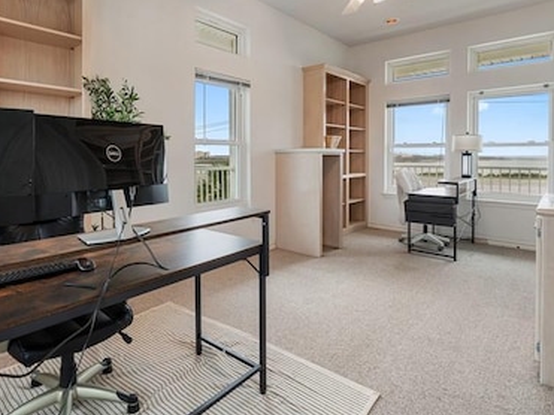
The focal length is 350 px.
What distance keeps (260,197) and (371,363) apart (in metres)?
2.49

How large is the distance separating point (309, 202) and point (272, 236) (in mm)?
690

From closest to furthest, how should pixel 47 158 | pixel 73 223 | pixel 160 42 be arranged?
pixel 47 158
pixel 73 223
pixel 160 42

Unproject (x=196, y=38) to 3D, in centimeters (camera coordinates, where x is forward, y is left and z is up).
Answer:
(333, 84, 175)

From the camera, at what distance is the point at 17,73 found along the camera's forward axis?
199 centimetres

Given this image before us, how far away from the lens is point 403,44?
5.62 meters

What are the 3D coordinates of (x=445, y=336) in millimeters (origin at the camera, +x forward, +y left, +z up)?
(2682, -1050, -820)

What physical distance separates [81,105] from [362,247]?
387 centimetres

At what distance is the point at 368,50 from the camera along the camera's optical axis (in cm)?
591

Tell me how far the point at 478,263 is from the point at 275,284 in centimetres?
242

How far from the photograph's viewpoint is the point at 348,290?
3400mm

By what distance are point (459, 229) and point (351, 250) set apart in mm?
1827

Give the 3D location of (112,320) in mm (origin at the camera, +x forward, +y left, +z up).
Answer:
(1462, 722, -482)

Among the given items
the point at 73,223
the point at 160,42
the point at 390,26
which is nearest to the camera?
the point at 73,223

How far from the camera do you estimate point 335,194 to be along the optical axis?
4794 millimetres

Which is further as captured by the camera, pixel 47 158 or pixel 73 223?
pixel 73 223

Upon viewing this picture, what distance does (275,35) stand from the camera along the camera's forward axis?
4.38 m

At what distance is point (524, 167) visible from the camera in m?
5.24

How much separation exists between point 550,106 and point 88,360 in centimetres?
576

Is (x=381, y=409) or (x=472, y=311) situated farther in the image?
(x=472, y=311)

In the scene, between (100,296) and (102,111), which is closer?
(100,296)

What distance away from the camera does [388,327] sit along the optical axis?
2.74m

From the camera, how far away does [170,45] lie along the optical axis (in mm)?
3048
